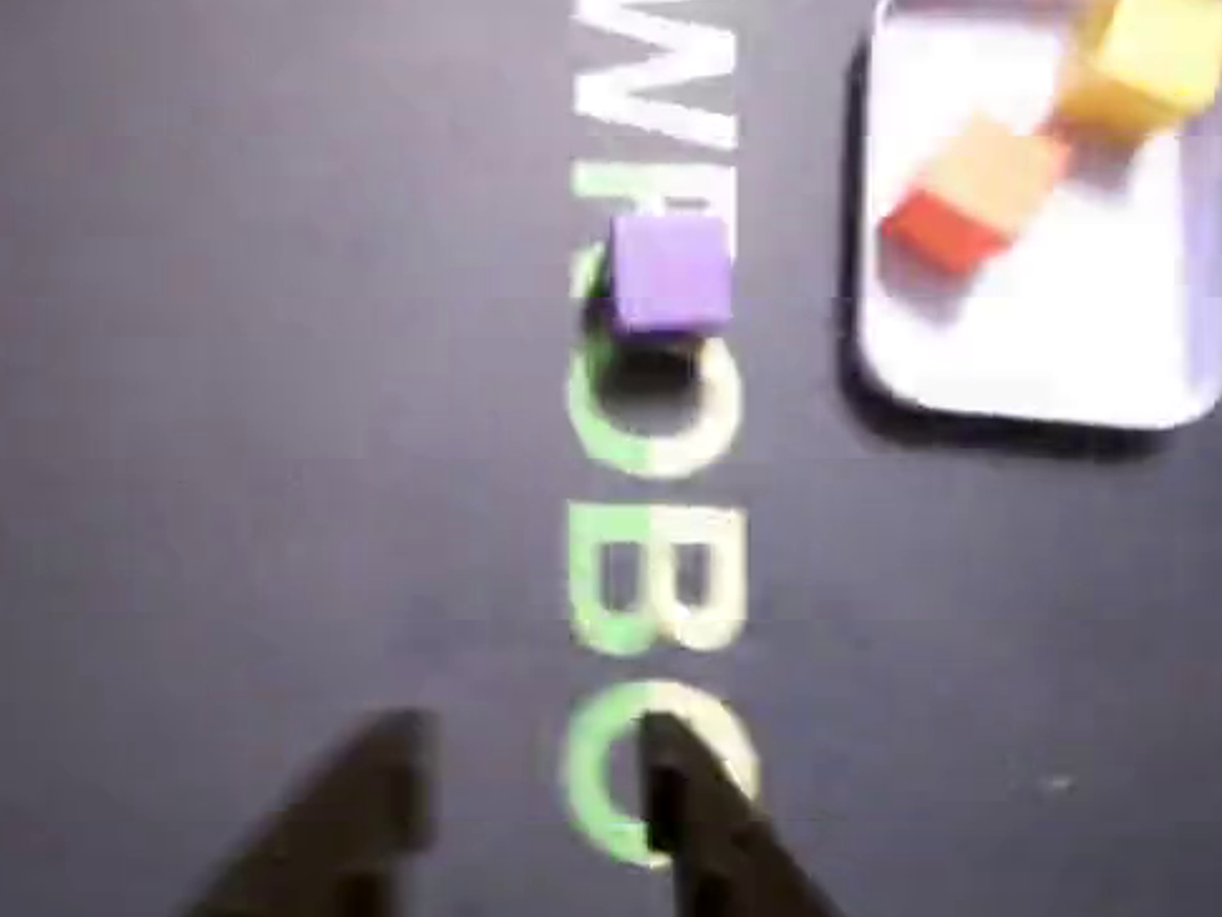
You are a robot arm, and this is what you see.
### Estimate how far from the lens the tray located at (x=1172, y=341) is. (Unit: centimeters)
It's 23.7 centimeters away.

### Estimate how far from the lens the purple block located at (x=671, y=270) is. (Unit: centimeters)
It's 21.5 centimeters away.

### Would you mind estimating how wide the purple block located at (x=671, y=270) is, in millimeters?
That'd be about 30 millimeters.

